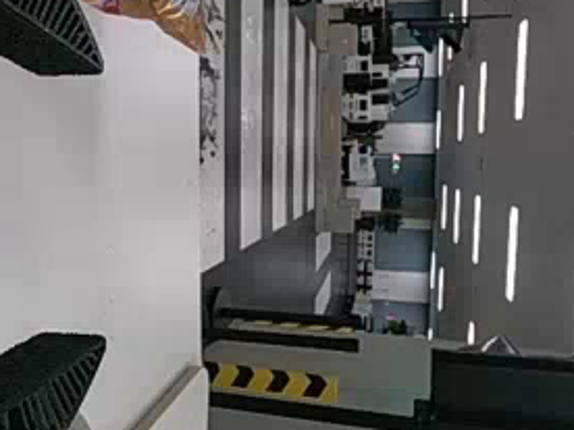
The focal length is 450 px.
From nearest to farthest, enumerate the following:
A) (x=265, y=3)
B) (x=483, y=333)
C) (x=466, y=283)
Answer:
(x=265, y=3) < (x=483, y=333) < (x=466, y=283)

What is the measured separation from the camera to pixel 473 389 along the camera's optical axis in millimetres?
1468

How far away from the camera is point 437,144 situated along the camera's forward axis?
1220.9cm

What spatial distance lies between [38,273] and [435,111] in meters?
12.989

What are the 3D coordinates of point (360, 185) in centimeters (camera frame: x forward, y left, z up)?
(1073.1, -172.3, 69.7)

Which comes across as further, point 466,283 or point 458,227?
point 458,227

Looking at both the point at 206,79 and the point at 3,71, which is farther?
the point at 206,79

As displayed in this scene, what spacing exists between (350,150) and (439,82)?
470.8 centimetres

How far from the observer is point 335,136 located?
7429 millimetres

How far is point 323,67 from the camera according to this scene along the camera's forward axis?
6760 mm

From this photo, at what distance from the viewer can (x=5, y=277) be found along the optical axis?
11.84 inches

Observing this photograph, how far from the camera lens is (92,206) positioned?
391 mm

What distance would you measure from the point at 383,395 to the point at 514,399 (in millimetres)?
903

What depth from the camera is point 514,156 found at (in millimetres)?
6084

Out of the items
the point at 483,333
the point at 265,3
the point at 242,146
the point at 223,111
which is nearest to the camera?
the point at 223,111

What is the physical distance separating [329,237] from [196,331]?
25.889 ft

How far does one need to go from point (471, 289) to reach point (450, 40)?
4.705 metres

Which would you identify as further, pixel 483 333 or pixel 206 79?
pixel 483 333

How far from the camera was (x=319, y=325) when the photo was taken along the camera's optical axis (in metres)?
2.680

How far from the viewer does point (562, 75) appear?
454.1 cm

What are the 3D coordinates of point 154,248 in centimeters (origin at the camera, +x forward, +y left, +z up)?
(50.2, 14.8, -3.7)

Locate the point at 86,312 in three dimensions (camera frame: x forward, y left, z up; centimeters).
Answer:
(38.7, 17.5, -8.5)

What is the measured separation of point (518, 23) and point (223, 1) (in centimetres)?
495.5
